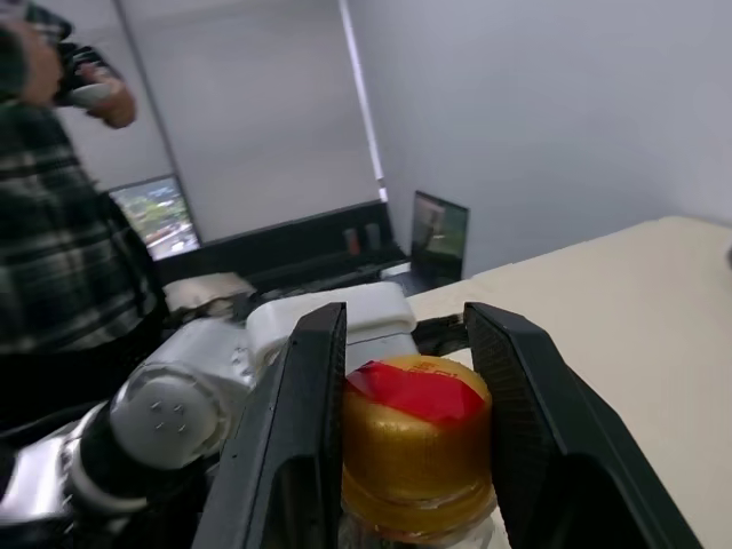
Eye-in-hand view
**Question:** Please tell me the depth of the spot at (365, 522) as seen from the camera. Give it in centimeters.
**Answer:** 7.8 cm.

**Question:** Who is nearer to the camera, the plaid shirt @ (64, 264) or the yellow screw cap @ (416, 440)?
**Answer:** The yellow screw cap.

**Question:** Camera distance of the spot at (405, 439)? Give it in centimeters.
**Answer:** 7.3 cm.

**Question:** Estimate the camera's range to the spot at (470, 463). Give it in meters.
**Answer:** 0.076 m.

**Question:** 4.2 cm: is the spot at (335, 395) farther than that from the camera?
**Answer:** Yep.

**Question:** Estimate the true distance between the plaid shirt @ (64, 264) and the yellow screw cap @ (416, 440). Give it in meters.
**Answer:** 0.899 m.

